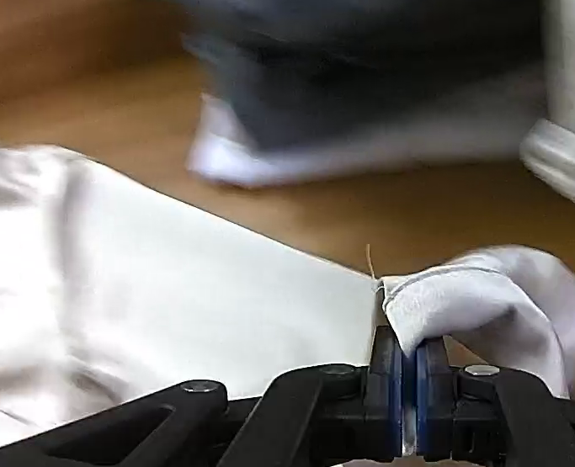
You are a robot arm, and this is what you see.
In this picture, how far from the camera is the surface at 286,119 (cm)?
38.3 cm.
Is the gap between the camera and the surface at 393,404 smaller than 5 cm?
No.
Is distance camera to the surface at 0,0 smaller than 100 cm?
Yes.
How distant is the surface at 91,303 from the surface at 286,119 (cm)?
17.7 cm.
